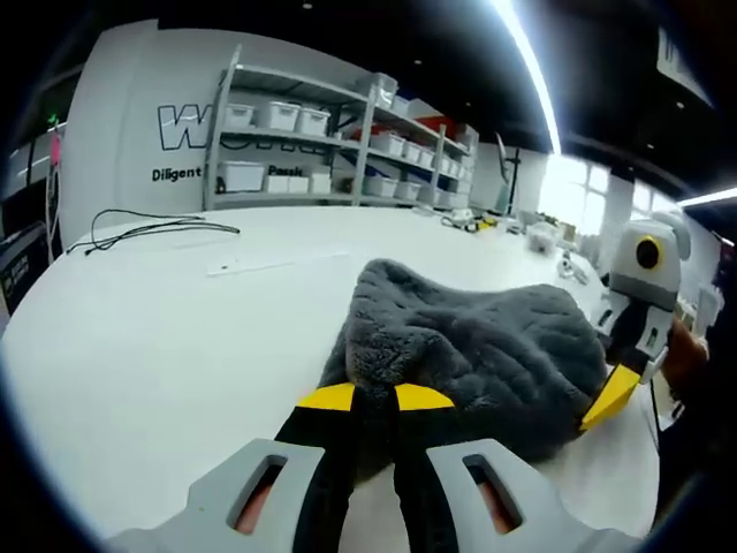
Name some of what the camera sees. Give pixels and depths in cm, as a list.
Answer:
- white table [173,334]: 16.9 cm
- grey fluffy towel [484,346]: 11.7 cm

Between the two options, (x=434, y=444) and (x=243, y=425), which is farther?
(x=243, y=425)

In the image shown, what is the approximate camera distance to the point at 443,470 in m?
0.047

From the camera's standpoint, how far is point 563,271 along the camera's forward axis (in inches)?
23.96

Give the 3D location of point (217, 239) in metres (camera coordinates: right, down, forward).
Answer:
(-0.335, -0.076, 0.443)

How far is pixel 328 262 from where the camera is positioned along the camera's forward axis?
41.2 cm

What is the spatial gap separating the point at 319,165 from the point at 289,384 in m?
2.930

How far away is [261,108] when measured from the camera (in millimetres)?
1609

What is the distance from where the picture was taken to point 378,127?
3.013 meters

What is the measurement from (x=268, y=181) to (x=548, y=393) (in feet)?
7.941

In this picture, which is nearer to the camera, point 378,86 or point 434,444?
point 434,444

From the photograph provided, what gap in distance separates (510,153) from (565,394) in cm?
637.0

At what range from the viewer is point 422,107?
11.401 feet

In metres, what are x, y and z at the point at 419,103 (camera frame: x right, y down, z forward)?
(0.806, -2.956, 3.399)

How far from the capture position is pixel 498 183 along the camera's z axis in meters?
4.828

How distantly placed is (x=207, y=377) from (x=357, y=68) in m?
3.702

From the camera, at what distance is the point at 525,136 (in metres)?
4.048

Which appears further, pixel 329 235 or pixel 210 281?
pixel 329 235
